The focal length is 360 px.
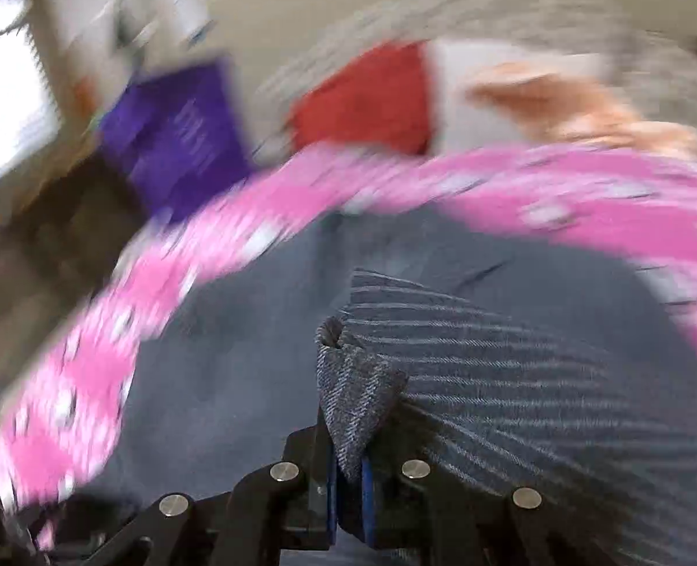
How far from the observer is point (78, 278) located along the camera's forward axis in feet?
6.037

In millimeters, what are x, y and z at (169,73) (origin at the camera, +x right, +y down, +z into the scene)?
(-343, -418, 545)

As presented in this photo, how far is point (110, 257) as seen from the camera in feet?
6.770

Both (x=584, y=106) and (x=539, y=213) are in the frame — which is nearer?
(x=539, y=213)

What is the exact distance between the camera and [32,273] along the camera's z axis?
1.601 m

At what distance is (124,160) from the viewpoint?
1.949 feet

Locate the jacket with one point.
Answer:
(537,409)

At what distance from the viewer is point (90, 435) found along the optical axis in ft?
0.871

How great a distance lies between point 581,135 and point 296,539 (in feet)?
2.182

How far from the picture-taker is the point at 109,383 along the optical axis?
1.025ft

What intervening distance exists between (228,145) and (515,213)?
592 millimetres

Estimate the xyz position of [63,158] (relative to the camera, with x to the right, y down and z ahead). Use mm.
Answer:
(-1511, -710, 1379)

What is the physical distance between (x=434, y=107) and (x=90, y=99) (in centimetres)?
234.0

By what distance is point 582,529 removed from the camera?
1.86 inches

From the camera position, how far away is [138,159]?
0.593 metres

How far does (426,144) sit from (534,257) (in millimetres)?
587

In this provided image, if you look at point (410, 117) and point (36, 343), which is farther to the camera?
point (36, 343)

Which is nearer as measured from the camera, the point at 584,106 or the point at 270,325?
the point at 270,325
